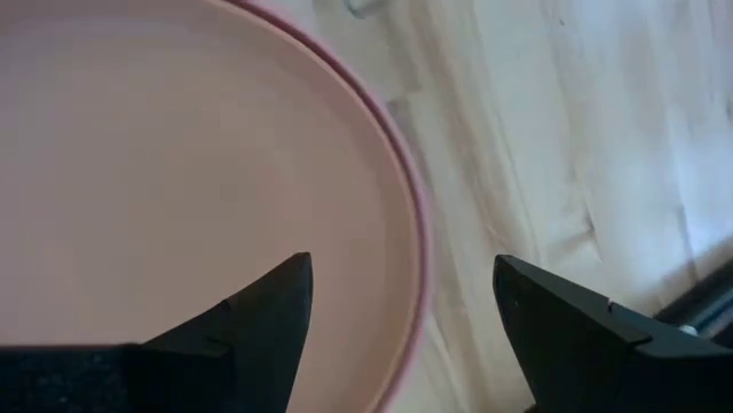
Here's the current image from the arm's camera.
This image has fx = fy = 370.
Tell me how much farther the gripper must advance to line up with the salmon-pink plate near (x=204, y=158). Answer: 6.7 cm
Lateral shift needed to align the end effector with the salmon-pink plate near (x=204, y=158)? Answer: 8.6 cm left
